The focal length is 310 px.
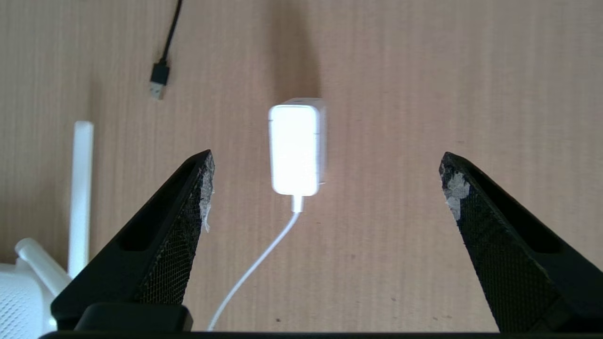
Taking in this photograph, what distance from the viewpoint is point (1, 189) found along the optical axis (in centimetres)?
30.7

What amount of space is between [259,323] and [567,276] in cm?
22.3

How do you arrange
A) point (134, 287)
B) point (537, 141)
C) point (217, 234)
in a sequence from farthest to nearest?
1. point (217, 234)
2. point (537, 141)
3. point (134, 287)

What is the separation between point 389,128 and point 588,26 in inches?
5.90

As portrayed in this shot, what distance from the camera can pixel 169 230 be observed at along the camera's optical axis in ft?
0.25

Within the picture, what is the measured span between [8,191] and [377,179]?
360 millimetres

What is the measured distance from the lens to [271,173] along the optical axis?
0.25 metres

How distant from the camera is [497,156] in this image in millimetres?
216

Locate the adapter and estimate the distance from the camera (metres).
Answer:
(294,149), 0.185 metres

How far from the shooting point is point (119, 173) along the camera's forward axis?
0.916 feet

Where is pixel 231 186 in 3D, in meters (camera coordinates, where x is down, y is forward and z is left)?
(0.010, 0.256, 0.058)

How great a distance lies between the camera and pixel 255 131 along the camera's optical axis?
25.5cm

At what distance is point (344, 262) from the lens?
0.23 m

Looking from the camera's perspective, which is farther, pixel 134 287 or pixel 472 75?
pixel 472 75

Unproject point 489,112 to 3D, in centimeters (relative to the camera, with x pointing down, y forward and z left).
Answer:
(-4.5, 21.8, -13.6)

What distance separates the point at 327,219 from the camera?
23.8 cm

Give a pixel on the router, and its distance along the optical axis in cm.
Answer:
(18, 302), 25.3 cm

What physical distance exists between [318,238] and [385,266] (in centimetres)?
5.4

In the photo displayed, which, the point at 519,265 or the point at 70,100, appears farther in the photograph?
the point at 70,100
